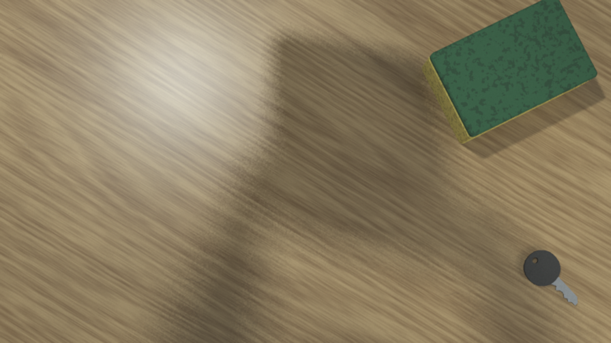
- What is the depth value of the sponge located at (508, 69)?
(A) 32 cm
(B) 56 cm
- B
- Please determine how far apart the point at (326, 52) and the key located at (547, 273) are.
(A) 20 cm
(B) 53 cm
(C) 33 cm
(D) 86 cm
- A
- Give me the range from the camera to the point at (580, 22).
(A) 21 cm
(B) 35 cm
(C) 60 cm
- C
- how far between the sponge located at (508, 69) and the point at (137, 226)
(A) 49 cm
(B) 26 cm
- B
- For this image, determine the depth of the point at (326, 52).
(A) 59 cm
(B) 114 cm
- A
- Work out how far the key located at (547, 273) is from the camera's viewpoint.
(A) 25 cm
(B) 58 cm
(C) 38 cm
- B
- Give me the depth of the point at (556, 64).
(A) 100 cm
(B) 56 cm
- B
